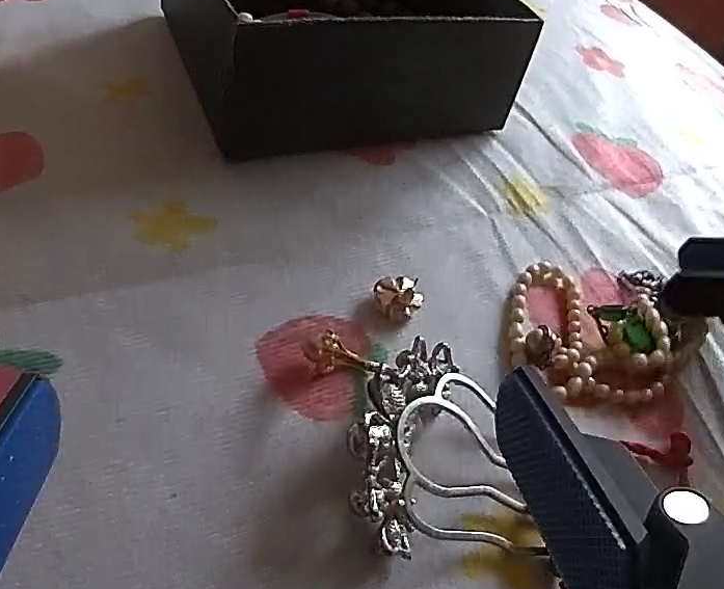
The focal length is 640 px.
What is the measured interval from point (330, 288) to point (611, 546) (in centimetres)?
13.1

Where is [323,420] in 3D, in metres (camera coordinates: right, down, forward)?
(-0.009, 0.033, 0.164)

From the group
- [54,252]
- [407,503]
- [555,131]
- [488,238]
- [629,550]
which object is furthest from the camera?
[555,131]

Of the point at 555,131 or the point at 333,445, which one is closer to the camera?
the point at 333,445

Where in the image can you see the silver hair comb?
[401, 453]

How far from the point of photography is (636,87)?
0.337m

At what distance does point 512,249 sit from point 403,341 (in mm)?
62

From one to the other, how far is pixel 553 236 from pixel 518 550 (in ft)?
0.401

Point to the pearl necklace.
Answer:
[567,338]

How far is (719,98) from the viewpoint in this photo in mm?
364

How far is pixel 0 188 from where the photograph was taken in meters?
0.188

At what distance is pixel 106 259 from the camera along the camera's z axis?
18.0cm

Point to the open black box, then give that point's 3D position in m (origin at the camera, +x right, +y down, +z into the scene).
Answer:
[347,26], at (-0.003, -0.086, 0.193)

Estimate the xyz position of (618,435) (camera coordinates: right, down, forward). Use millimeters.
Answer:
(78, 44, 180)

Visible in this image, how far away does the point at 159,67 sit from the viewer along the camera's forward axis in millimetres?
251

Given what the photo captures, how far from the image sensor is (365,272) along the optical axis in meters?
0.201

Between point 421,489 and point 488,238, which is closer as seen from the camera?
point 421,489

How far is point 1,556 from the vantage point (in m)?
0.080

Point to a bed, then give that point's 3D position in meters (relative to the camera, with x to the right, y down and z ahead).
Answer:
(95, 229), at (-0.083, -0.019, 0.187)

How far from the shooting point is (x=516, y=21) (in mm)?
221

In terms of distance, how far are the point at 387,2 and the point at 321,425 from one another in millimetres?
232
